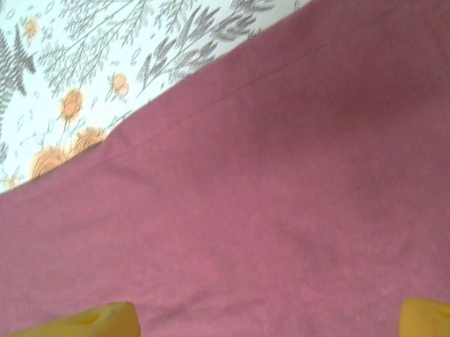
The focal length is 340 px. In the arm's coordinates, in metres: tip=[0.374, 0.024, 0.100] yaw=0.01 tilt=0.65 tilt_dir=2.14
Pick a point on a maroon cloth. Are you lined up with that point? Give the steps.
Maroon cloth: at (343, 170)
Where the gripper would land if lowered vertically: (331, 271)
Error right in the picture ~ 0.009 m
Error up in the picture ~ 0.051 m
Picture right, in the arm's axes = (cos(yaw), sin(yaw)) = (cos(0.01), sin(0.01)) = (1.000, 0.010)
Picture up, in the arm's axes = (-sin(yaw), cos(yaw)) = (-0.010, 1.000)
Move = error right * picture right + error up * picture up = 0.009 * (1.000, 0.010) + 0.051 * (-0.010, 1.000) = (0.008, 0.051) m
New position = tip + move = (0.374, 0.024) + (0.008, 0.051) = (0.382, 0.075) m
Distance to move = sqrt(0.008**2 + 0.051**2) = 0.052 m
Lined up (within 0.02 m)? 0.052 >= 0.02, so no
